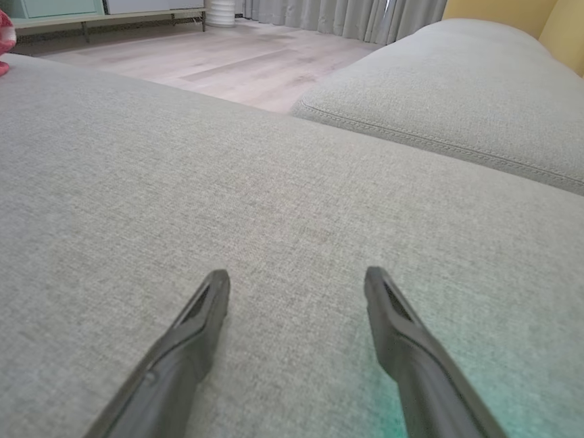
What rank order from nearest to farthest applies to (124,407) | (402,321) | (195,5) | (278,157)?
1. (124,407)
2. (402,321)
3. (278,157)
4. (195,5)

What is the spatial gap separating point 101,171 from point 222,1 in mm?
3326

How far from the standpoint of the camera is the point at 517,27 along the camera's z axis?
2066 millimetres

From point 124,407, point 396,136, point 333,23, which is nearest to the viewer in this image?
point 124,407

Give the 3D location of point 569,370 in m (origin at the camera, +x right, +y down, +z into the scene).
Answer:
(0.089, 0.048, 0.100)

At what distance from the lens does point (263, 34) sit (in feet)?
9.700

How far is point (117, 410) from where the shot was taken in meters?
0.057

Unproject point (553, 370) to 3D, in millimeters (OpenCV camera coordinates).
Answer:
(83, 48, 99)

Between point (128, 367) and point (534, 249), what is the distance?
0.172 meters

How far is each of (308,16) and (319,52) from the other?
1.143 metres

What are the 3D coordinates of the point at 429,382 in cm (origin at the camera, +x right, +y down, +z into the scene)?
(2.8, 3.3, 6.4)

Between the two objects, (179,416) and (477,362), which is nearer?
(179,416)

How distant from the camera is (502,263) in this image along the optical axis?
13.9 centimetres

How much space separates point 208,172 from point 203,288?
91mm

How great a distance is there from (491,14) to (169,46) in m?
2.028

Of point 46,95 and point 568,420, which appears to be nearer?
point 568,420

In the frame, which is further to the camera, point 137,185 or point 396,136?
point 396,136

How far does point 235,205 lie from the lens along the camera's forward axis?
151 mm

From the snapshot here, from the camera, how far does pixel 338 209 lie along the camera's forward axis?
0.158 meters

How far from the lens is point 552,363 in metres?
0.101

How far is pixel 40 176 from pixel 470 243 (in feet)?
0.657

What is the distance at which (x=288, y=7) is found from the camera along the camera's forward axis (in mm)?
3474

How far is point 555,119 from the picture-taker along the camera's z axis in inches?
16.98
